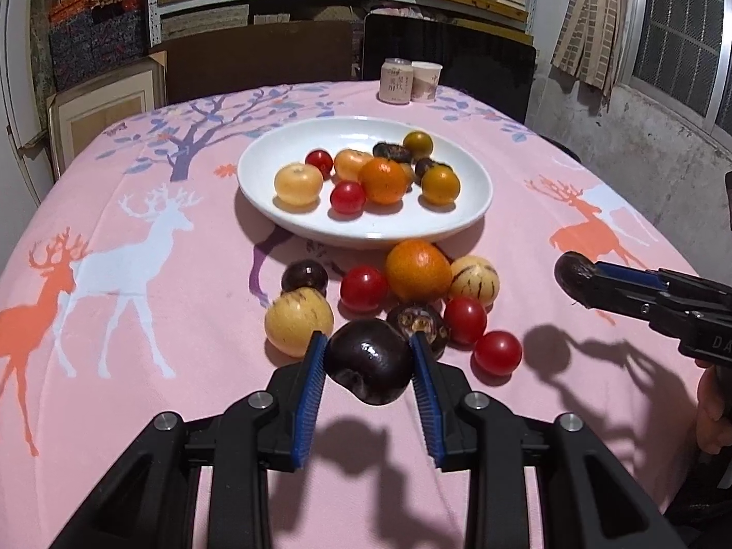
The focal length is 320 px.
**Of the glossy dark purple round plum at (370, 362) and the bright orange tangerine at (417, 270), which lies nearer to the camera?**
The nearer one is the glossy dark purple round plum.

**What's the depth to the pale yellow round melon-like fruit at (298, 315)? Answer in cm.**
16.8 cm, roughly.

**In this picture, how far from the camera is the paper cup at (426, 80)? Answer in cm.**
Close to 57.0 cm.

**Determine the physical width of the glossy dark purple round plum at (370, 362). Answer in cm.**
3.2 cm wide.

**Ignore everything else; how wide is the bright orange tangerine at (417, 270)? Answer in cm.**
4.5 cm wide.

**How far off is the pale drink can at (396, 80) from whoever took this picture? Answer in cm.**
Close to 54.5 cm.

